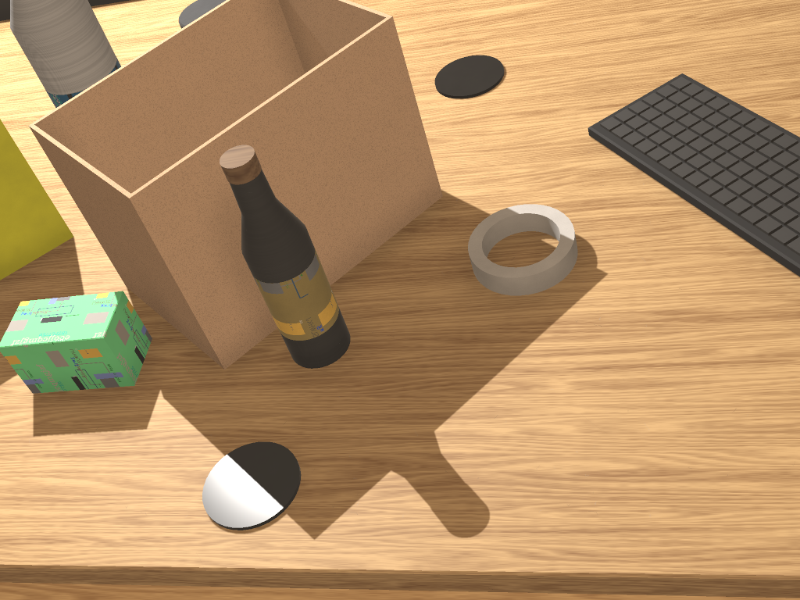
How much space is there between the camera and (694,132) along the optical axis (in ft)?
3.428

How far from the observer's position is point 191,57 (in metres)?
1.047

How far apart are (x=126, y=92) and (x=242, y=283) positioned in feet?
0.772

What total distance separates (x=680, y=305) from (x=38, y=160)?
877 millimetres

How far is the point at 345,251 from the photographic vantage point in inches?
40.61

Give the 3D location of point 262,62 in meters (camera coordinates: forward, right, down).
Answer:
(1.107, -0.150, -0.259)

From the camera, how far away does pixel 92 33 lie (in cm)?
111.2

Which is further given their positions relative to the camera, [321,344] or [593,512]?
[321,344]

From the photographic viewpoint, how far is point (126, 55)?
1.505 meters

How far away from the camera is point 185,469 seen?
0.913 metres

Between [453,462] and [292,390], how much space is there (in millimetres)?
184

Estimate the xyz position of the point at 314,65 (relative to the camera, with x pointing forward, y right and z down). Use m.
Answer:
(1.120, -0.094, -0.258)

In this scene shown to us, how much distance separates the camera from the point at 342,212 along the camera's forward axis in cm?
100.6

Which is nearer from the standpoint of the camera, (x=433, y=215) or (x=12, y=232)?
(x=433, y=215)

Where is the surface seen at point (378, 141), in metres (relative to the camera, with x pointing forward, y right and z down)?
(0.998, -0.021, -0.155)

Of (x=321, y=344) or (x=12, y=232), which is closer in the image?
(x=321, y=344)

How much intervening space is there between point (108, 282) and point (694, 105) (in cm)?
66.4

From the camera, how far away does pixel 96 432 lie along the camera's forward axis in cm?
97.2

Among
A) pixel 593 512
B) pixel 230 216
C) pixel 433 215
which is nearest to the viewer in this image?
pixel 593 512

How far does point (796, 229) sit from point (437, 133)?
0.428 meters

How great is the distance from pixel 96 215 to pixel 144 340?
5.31 inches

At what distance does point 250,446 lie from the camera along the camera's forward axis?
2.977ft

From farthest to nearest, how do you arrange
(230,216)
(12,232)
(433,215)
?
(12,232) > (433,215) > (230,216)
